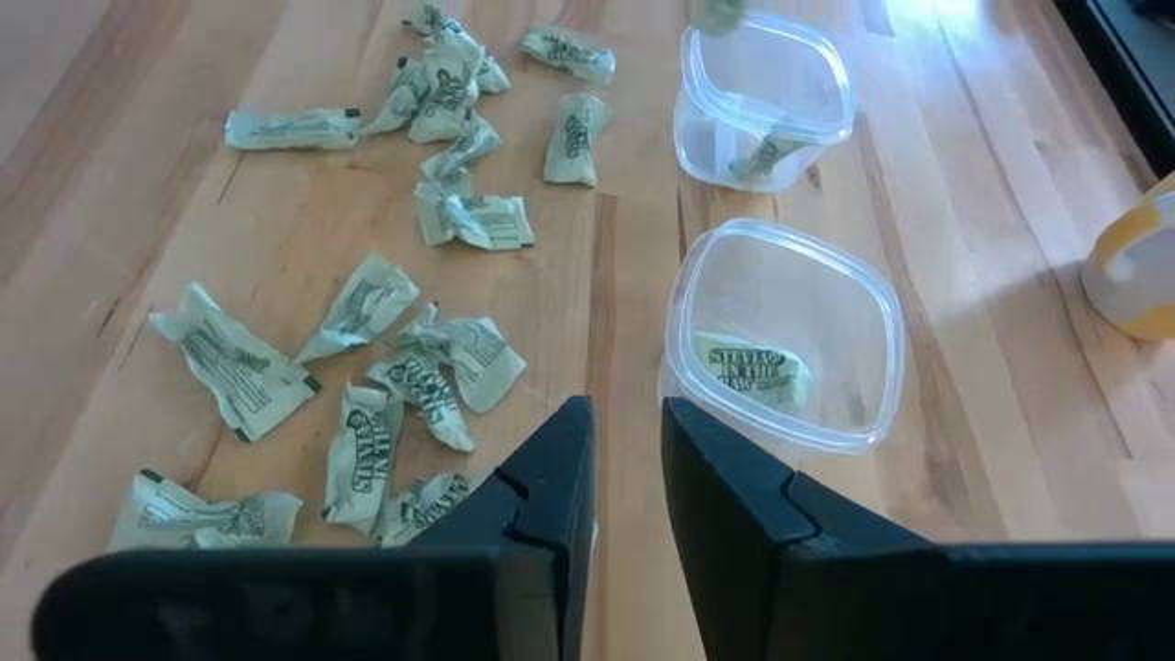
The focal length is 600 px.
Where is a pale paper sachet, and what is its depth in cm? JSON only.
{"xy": [259, 384], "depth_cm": 21.8}
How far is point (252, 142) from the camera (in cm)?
27.0
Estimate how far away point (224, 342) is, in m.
0.220
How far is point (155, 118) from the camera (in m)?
0.271
